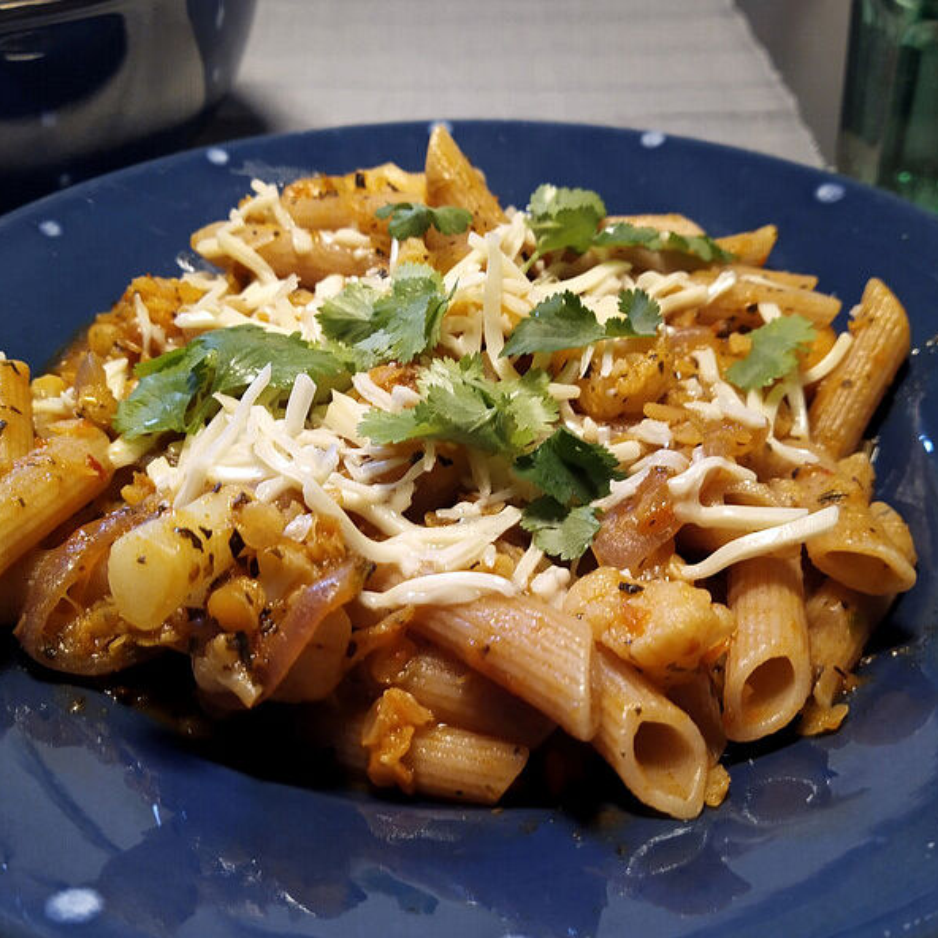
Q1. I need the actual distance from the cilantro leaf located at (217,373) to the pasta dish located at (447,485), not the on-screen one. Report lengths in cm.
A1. It comes to 5.0 cm.

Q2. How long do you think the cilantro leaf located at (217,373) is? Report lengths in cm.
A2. Around 4.3 cm, longest side.

